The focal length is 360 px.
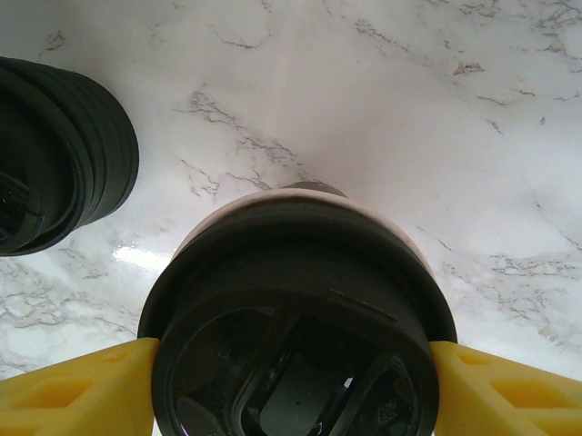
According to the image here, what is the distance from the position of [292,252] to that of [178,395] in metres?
0.04

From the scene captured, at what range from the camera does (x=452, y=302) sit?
8.58 inches

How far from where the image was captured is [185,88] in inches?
7.82

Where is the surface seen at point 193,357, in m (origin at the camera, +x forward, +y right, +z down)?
(0.083, -0.023, 0.032)

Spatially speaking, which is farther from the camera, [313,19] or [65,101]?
[313,19]

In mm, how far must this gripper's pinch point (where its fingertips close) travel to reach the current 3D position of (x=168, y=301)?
36

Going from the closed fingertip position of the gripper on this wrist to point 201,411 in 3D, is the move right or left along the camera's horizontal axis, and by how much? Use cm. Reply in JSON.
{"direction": "left", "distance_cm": 2.3}

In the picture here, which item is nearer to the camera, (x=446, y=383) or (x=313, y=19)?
(x=446, y=383)

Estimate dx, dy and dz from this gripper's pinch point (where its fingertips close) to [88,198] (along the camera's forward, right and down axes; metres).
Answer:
(0.072, -0.094, -0.046)

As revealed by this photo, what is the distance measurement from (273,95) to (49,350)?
0.23 metres

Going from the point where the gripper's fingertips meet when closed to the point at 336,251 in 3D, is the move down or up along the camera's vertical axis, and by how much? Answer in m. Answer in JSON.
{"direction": "up", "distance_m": 0.029}

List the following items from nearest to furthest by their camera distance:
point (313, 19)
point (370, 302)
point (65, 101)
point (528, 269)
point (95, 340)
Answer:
point (370, 302) < point (65, 101) < point (313, 19) < point (528, 269) < point (95, 340)

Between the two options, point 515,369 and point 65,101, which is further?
point 65,101

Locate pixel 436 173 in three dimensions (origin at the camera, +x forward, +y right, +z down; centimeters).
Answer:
(19.9, 8.1, -2.7)

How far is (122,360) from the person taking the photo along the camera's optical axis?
78 millimetres

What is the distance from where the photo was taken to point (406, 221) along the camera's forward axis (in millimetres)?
207

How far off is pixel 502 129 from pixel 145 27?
200mm

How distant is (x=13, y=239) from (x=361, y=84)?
0.18 m

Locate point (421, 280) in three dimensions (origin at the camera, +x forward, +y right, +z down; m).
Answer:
(0.088, 0.032, 0.015)

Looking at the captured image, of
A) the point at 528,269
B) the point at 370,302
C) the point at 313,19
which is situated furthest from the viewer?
the point at 528,269

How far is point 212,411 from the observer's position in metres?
0.09

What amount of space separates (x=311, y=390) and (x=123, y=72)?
0.643 feet

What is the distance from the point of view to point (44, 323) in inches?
9.67

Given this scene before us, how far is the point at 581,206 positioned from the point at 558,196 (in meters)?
0.01

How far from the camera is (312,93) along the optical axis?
19.4cm

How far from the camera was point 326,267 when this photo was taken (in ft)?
0.26

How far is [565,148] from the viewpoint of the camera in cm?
19.0
